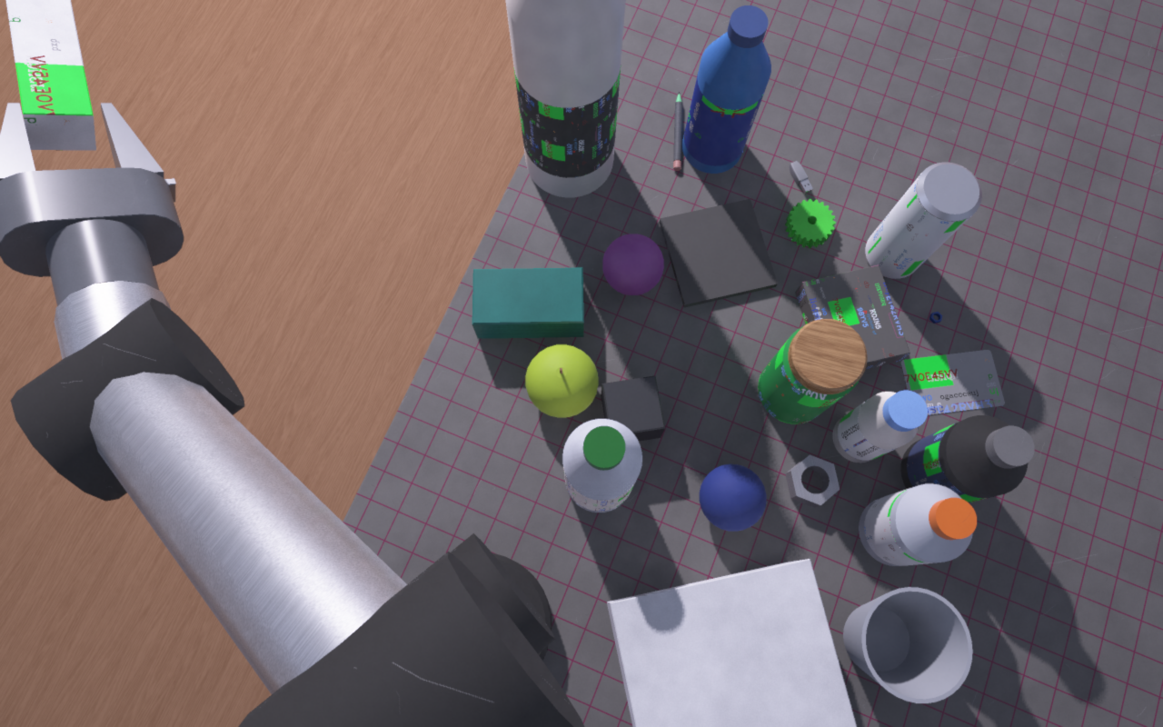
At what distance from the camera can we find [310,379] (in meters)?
1.693

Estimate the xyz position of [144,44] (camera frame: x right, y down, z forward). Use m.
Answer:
(-1.018, -0.743, 1.911)

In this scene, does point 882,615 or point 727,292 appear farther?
point 727,292

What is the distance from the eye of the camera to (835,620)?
703 mm

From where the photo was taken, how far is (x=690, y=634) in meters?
0.625

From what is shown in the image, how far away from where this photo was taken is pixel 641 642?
624mm

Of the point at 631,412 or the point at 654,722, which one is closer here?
the point at 654,722

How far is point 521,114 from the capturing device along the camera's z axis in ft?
2.347

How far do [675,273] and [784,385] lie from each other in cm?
16.9

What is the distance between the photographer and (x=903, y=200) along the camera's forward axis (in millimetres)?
699

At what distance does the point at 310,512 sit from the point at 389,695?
126 millimetres

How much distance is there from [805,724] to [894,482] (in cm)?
23.5

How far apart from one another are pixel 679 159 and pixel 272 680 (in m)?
0.625

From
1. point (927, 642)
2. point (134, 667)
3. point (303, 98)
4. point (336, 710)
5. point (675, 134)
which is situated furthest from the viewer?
point (303, 98)

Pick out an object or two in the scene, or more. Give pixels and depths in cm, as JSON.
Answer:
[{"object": "can", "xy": [924, 219], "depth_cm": 67.5}, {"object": "pen", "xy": [678, 134], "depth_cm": 82.1}]

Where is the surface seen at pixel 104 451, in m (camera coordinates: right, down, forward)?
(-0.274, 0.050, 0.473)

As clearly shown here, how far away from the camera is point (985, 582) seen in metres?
0.711

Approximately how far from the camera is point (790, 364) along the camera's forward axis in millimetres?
649
